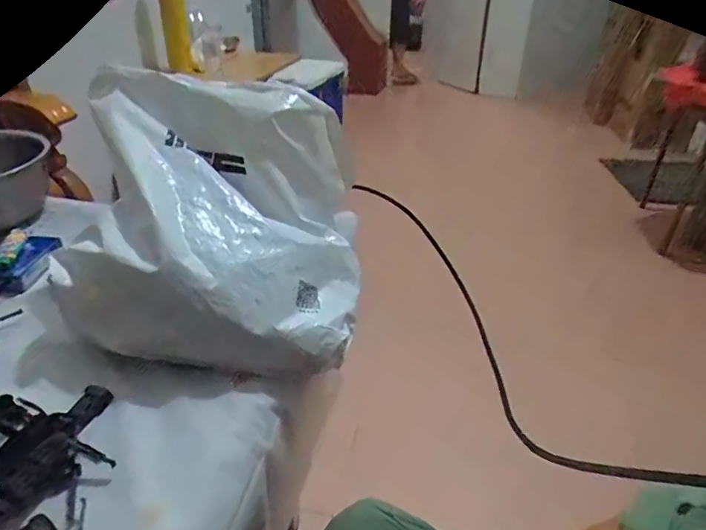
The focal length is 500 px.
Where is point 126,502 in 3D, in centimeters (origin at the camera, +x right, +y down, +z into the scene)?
(-16.0, 16.8, 35.0)

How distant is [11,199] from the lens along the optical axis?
671 mm

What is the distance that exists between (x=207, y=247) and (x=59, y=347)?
0.589ft

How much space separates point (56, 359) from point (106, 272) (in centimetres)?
9.8

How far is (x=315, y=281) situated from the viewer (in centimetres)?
48.9

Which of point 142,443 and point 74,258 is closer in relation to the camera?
point 142,443

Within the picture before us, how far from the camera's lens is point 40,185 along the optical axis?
70.6 cm

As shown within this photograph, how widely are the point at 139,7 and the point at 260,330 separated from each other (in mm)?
1775

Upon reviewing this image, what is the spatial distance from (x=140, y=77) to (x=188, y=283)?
0.267 metres

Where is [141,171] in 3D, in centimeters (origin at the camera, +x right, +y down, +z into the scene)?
(-19.7, -8.7, 46.1)

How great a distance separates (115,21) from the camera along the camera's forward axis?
1760mm

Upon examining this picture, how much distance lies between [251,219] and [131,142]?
5.43 inches

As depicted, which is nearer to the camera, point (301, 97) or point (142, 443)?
point (142, 443)

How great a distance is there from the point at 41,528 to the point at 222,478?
4.64 inches

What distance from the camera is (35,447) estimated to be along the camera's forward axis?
37.2 cm

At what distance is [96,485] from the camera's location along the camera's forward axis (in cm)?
36.0

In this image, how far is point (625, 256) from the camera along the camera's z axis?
39.9cm

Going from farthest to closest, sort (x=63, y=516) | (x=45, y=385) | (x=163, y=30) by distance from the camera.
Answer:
(x=163, y=30) > (x=45, y=385) > (x=63, y=516)

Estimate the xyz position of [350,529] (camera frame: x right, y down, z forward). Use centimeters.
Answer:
(-0.3, 23.7, 44.4)

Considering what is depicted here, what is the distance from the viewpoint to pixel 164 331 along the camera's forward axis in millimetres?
450

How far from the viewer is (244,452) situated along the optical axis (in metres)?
0.394

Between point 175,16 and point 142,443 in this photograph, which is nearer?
point 142,443

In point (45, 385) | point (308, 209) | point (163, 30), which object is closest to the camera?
point (45, 385)
